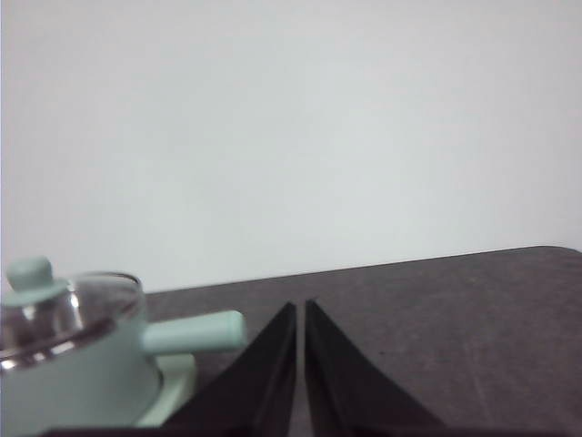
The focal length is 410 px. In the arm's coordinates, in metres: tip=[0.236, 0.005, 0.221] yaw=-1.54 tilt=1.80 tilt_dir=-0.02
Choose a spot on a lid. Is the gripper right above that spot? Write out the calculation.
Lid: pixel (53, 316)
Going straight down, the gripper lands: below the picture
Error right in the picture ~ -0.213 m
Error up in the picture ~ 0.211 m
Picture right, in the arm's axes = (cos(yaw), sin(yaw)) = (cos(-1.54), sin(-1.54)) = (0.031, -1.000)
Picture up, in the arm's axes = (-sin(yaw), cos(yaw)) = (1.000, 0.031)
Move = error right * picture right + error up * picture up = -0.213 * (0.031, -1.000) + 0.211 * (1.000, 0.031) = (0.204, 0.220) m
Goal = tip + move = (0.236, 0.005) + (0.204, 0.220) = (0.440, 0.225) m
Distance to move = sqrt(0.204**2 + 0.220**2) = 0.300 m
Lined up (within 0.02 m)? 0.300 >= 0.02, so no
